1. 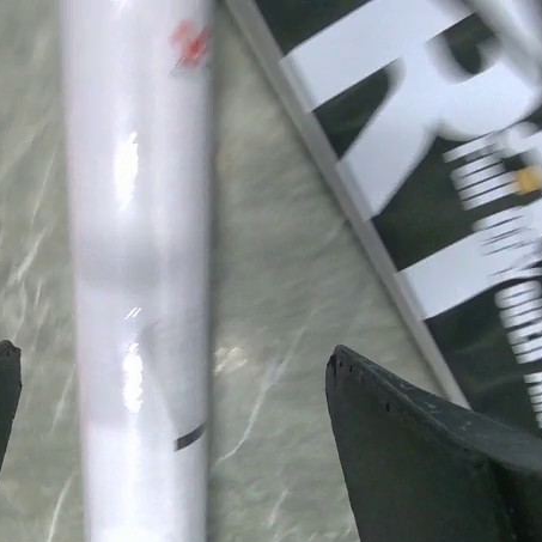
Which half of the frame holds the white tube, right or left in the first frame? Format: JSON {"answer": "left"}
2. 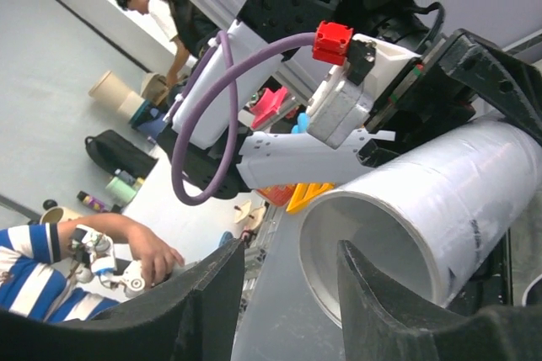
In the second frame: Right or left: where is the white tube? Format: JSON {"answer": "right"}
